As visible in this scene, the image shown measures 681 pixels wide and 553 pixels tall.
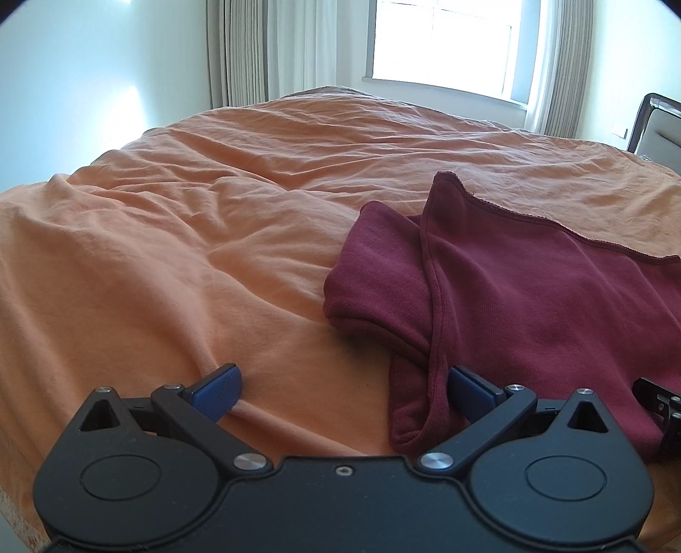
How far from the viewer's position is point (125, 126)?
55.85 inches

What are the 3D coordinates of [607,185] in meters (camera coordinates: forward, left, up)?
(0.484, -0.567, 0.232)

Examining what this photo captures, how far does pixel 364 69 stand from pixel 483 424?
9.193ft

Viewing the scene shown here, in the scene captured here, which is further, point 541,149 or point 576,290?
point 541,149

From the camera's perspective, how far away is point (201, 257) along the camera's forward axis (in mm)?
252

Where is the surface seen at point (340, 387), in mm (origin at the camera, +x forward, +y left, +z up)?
(145, 2, -44)

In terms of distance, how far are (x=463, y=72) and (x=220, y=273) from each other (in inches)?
132.11

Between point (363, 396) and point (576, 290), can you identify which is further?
point (576, 290)

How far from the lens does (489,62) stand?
2333mm

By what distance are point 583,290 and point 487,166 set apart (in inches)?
12.78

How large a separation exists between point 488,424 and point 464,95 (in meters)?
2.84

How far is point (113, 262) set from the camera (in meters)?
0.17

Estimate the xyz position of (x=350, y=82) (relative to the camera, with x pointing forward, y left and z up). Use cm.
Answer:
(223.9, -4.2, 175.3)

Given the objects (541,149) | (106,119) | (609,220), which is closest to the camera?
(609,220)

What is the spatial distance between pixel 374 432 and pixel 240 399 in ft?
0.20

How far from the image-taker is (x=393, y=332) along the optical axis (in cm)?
15.3

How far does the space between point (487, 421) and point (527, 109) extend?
2.97m

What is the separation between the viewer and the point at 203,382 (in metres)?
0.11

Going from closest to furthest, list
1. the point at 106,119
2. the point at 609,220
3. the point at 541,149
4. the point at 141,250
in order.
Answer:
the point at 141,250 < the point at 609,220 < the point at 541,149 < the point at 106,119

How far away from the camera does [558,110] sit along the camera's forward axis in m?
1.90

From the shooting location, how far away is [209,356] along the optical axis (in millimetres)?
144

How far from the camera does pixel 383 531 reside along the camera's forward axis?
1.65 inches

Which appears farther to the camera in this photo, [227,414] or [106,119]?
[106,119]
